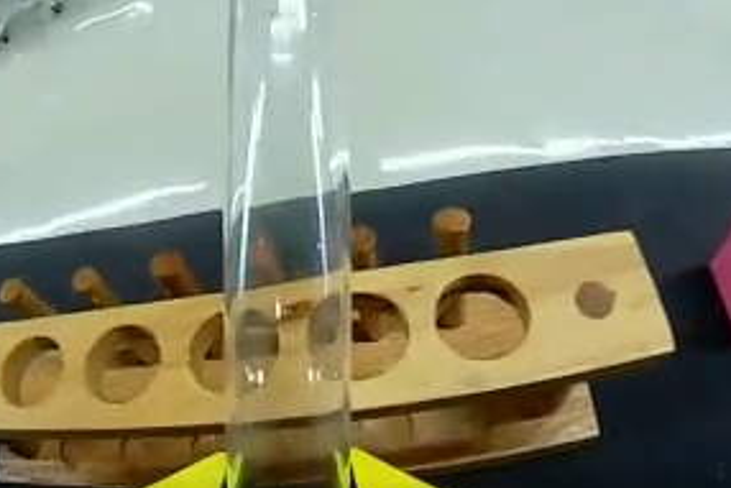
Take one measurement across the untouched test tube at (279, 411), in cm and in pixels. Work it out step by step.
Real span ≈ 2.5 cm
Edge pixels: (228, 411), (348, 411)
Span in pixels = 348 − 228 = 120 px
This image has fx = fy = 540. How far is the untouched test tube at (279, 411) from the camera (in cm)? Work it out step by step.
Depth = focal length × real span / span in pixels = 540 × 2.5 / 120 = 11.2 cm
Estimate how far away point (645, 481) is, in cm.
15.5
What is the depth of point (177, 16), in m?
2.046
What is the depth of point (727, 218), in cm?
20.6
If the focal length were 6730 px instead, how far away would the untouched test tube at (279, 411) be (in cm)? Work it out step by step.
Depth = focal length × real span / span in pixels = 6730 × 2.5 / 120 = 140.2 cm
